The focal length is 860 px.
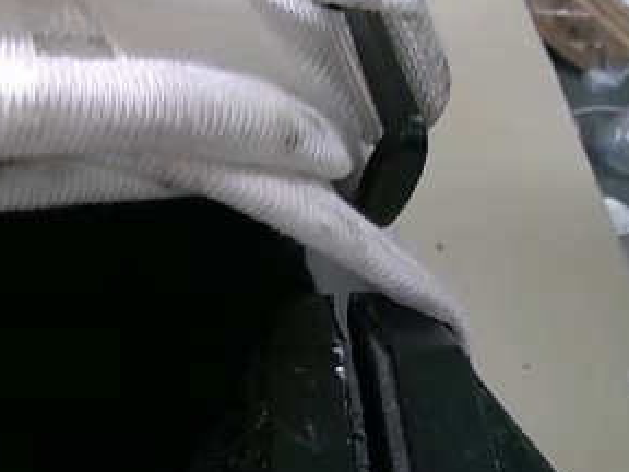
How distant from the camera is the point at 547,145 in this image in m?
0.203

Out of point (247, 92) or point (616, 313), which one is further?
point (616, 313)

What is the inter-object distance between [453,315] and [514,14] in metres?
0.171

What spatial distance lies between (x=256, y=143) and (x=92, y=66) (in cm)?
1.6

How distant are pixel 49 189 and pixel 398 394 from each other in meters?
0.033

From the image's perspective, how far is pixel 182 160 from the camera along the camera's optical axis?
0.069 metres

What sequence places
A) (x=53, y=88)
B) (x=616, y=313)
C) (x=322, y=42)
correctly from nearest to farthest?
(x=53, y=88) < (x=322, y=42) < (x=616, y=313)

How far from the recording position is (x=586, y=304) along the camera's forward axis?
0.171 meters

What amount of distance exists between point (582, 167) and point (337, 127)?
0.131 m

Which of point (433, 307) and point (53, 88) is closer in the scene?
point (53, 88)

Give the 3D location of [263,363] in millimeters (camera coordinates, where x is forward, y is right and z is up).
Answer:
(77, -5, -11)

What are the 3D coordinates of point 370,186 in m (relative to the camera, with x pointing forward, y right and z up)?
(0.093, 0.006, 0.005)

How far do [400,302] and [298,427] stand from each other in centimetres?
2.5

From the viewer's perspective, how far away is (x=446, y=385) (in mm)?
73

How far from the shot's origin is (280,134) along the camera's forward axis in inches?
2.91

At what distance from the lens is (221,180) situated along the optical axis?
72mm

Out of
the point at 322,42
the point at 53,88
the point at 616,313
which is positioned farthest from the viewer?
the point at 616,313

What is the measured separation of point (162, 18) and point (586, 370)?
0.383 ft

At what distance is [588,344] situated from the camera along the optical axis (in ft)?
0.535

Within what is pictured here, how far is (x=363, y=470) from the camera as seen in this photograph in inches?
2.64

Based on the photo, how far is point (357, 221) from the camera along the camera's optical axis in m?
0.084

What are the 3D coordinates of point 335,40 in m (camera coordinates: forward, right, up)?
(0.083, 0.002, 0.019)
